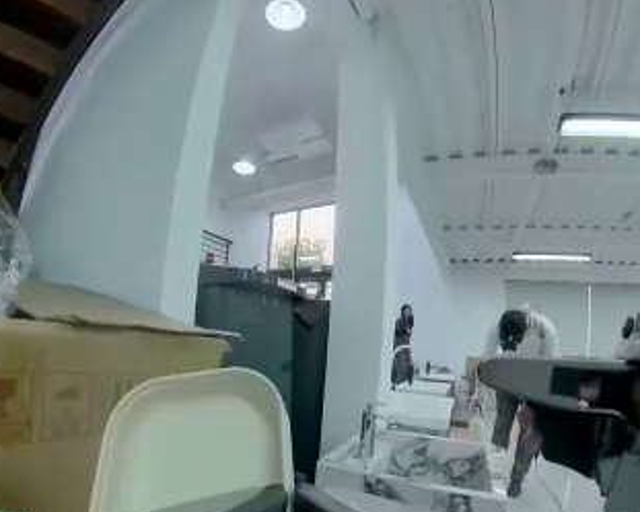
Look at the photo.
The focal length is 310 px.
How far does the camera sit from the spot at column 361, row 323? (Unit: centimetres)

That's 127 cm.

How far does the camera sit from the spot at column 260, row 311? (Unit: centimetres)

That's 104 cm.

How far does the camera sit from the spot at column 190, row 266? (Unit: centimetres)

That's 66 cm.

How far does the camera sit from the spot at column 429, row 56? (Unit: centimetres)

That's 189 cm.

